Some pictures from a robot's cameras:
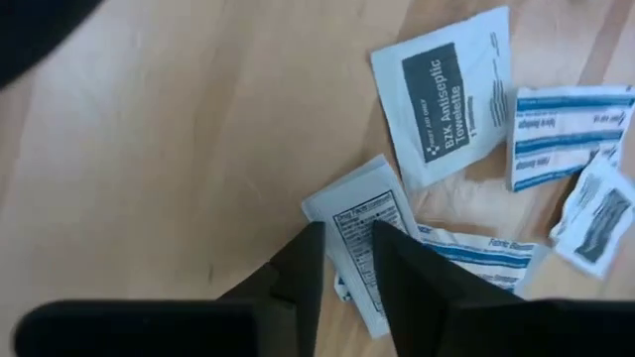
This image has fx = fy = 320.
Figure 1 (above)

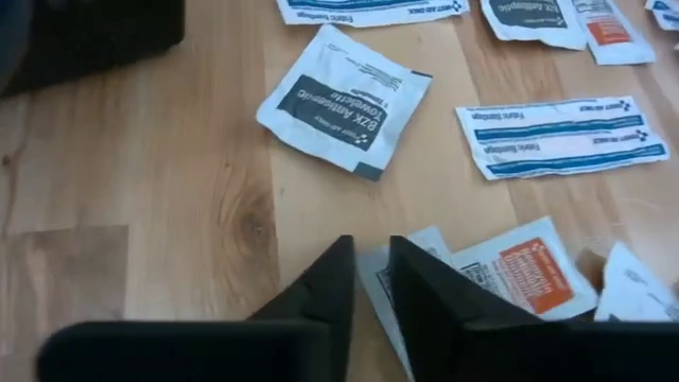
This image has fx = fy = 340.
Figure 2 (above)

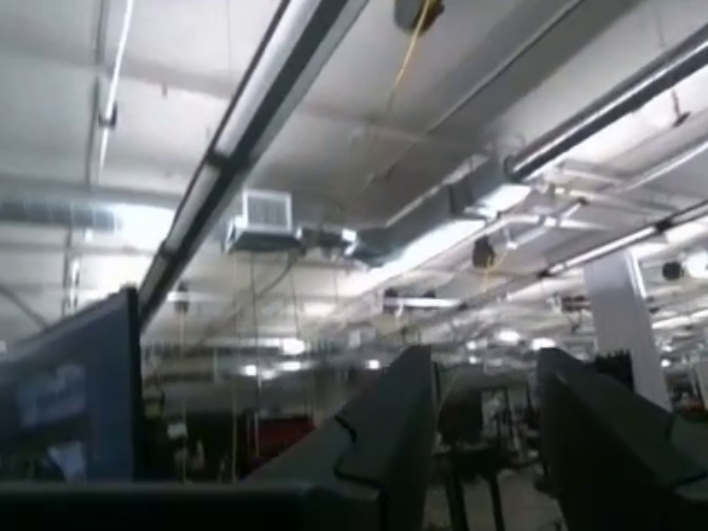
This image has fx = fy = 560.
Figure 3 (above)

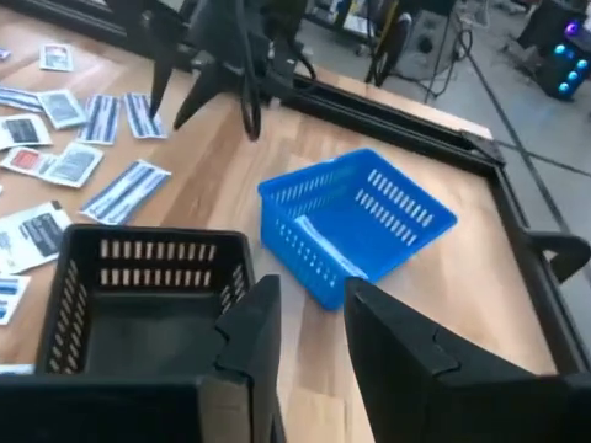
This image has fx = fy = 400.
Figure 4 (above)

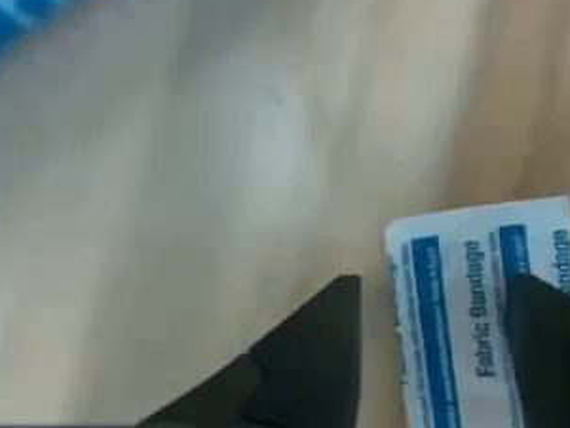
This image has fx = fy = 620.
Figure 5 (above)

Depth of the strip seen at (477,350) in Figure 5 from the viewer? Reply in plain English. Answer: The camera is separated from the strip seen at (477,350) in Figure 5 by 10.9 cm.
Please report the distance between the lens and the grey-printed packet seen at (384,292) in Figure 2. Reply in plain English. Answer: The camera sees the grey-printed packet seen at (384,292) in Figure 2 at a depth of 11.1 cm.
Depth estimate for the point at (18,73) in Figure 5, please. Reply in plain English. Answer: The distance from the camera to the point at (18,73) in Figure 5 is 12.9 cm.
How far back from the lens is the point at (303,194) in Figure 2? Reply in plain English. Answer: The range from the camera to the point at (303,194) in Figure 2 is 11.7 cm.
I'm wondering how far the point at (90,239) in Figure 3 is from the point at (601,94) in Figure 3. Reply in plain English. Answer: The actual distance between the point at (601,94) in Figure 3 and the point at (90,239) in Figure 3 is close to 345.8 cm.
